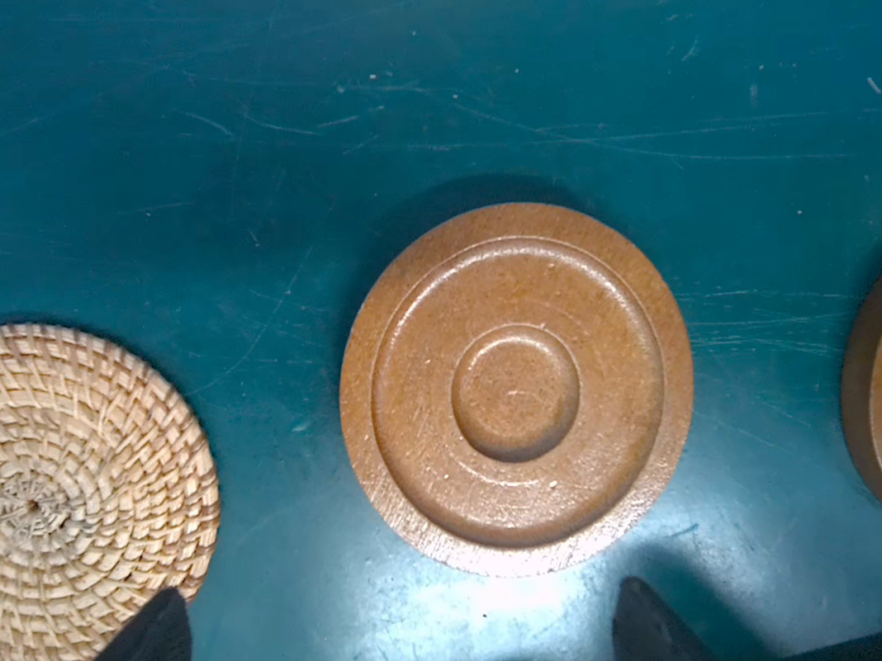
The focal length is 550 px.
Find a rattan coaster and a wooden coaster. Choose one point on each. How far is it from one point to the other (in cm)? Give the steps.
Rattan coaster: at (36, 481), depth ≈ 17.1 cm
Wooden coaster: at (515, 365), depth ≈ 17.4 cm
Offset across the image ≈ 15.2 cm
Depth offset = 17.4 − 17.1 = 0.3 cm
Total distance = √(offset across the image² + depth offset²) = √(15.2² + 0.3²) = 15.2 cm
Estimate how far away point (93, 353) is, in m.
0.170
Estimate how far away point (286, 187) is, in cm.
17.1
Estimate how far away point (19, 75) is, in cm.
16.3
